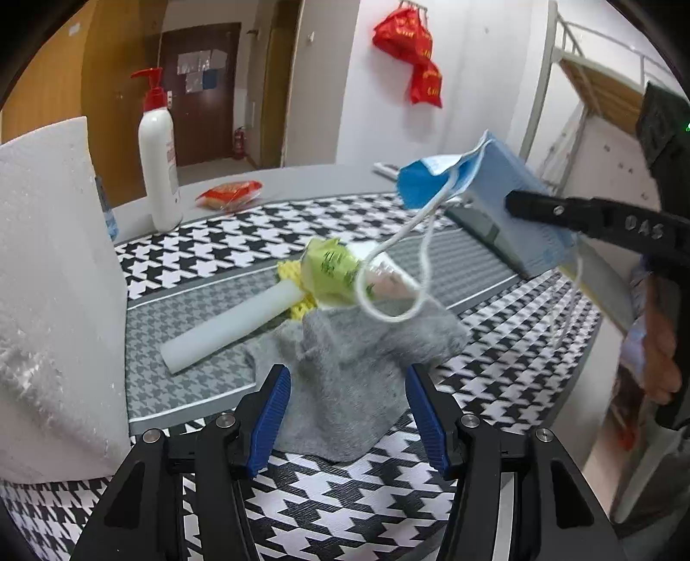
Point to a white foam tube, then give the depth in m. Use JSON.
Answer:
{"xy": [233, 324], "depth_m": 0.165}

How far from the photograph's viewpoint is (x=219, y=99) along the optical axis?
2408 millimetres

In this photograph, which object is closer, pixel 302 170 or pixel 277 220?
pixel 277 220

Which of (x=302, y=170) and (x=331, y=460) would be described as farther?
(x=302, y=170)

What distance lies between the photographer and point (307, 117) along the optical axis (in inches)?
53.59

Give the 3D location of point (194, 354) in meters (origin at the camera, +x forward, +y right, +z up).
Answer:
(0.147, -0.097, -0.035)

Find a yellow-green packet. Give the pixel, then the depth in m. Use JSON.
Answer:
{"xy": [332, 272], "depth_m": 0.167}

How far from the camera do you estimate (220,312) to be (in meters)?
0.185

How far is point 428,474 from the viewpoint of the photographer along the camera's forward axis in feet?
0.392

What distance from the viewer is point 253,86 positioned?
2.179 m

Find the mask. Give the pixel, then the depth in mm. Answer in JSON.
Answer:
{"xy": [496, 203], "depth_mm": 151}

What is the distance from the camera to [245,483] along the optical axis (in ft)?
0.344

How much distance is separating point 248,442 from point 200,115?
3864 millimetres

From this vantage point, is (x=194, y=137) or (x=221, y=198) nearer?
(x=221, y=198)

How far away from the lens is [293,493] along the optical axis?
106mm

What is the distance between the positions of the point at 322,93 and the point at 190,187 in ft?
4.114

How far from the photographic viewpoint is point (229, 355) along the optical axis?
0.525 feet

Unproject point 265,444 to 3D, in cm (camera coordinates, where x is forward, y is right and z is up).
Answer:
(7.5, -2.7, -4.7)

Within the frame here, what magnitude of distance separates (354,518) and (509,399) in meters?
0.134

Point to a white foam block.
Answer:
(52, 281)

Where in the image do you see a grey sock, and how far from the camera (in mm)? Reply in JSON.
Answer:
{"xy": [358, 367], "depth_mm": 144}

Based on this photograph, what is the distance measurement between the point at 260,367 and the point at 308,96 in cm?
173.8
